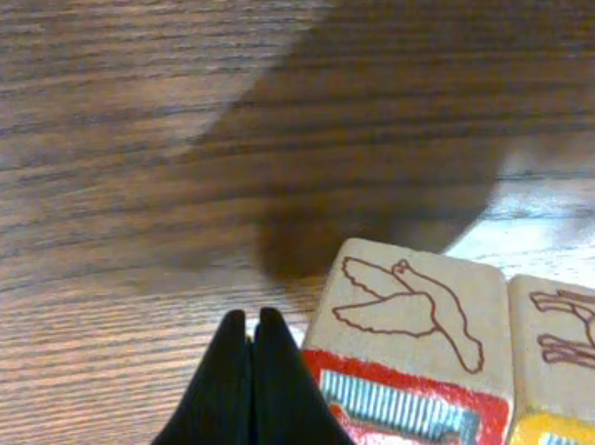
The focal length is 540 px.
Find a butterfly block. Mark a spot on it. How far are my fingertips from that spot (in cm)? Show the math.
Where the fingertips would meet: at (254, 338), depth ≈ 9.5 cm
Butterfly block: at (409, 335), depth ≈ 8.5 cm
Forward = object depth - fingertip depth = 8.5 - 9.5 = -1.0 cm
Right of the fingertips ≈ 2.4 cm
Down from the fingertips ≈ -0.4 cm
Straight-line distance = √(forward² + right² + down²) = √((-1.0)² + 2.4² + (-0.4)²) = 2.6 cm
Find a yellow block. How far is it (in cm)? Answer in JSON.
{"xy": [545, 422], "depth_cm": 7.6}
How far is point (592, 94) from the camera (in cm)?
10.8
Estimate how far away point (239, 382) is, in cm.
6.9
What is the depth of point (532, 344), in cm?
8.5
